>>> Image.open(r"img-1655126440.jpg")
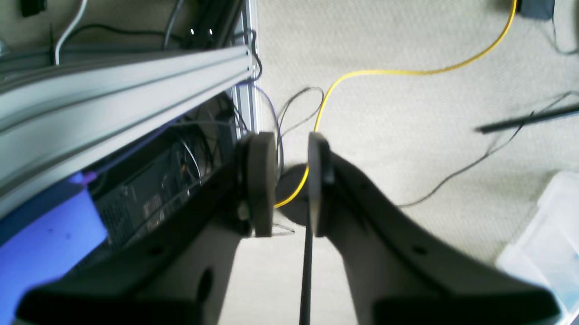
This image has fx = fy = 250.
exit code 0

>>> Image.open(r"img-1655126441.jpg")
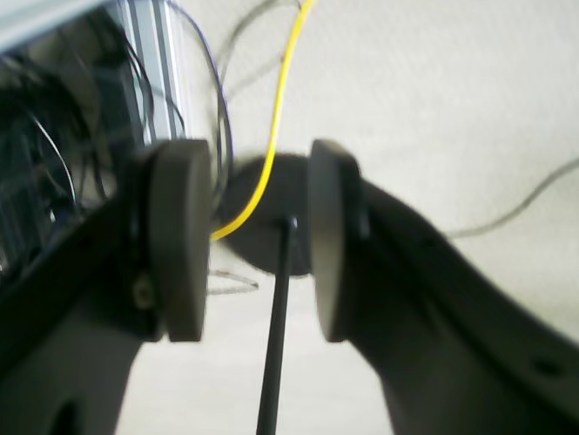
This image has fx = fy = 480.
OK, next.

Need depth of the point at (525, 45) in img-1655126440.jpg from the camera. 52.5 centimetres
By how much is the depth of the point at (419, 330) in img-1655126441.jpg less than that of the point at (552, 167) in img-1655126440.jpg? 57.1 centimetres
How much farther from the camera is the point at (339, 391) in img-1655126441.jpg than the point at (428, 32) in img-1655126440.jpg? 40.4 centimetres
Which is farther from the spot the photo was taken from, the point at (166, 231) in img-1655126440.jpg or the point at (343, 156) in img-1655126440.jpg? the point at (343, 156) in img-1655126440.jpg
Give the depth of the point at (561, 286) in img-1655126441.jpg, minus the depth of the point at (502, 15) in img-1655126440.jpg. 26.4 centimetres
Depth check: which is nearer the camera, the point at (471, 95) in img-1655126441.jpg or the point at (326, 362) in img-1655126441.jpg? the point at (471, 95) in img-1655126441.jpg
